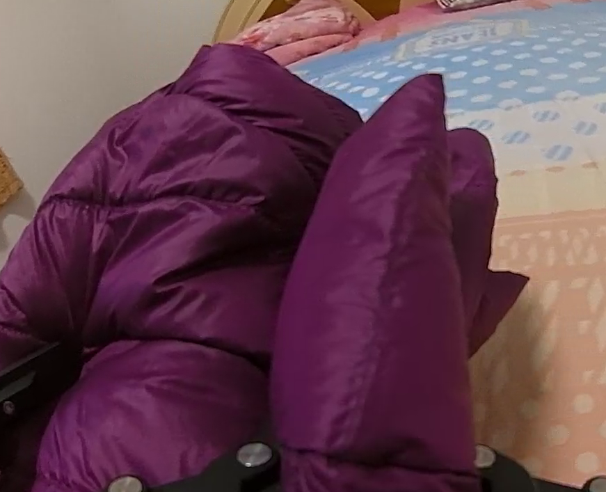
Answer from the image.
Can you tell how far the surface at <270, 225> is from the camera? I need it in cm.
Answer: roughly 12.8 cm
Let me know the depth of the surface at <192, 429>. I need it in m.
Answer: roughly 0.096 m
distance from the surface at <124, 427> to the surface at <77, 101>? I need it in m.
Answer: roughly 2.243 m
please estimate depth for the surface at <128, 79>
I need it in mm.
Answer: roughly 2174 mm
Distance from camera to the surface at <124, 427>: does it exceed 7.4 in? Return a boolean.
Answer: false
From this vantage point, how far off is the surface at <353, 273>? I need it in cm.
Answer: roughly 7.7 cm
